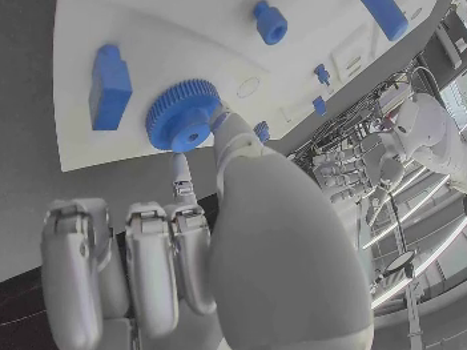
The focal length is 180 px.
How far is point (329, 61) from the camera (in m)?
0.18
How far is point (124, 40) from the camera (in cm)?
6.3
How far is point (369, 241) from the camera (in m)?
3.73
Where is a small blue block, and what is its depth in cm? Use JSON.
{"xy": [111, 85], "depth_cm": 5.4}
